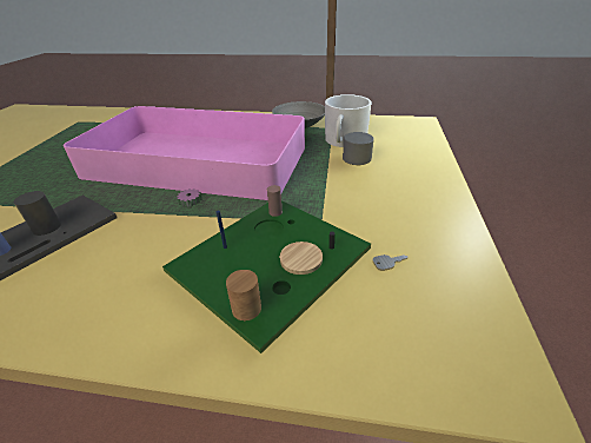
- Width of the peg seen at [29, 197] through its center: 1.4 inches
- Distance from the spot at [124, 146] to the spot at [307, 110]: 17.3 inches
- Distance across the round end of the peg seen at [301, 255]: 2.2 inches
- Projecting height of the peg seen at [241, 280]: 1.7 inches
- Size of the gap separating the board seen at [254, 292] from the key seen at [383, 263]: 0.6 inches
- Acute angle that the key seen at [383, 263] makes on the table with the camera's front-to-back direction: 76°
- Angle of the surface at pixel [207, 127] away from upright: 0°
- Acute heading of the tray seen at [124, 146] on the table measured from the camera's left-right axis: 14°
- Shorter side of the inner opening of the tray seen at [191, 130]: 8.6 inches
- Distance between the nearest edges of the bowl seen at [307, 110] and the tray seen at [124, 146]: 2.1 inches
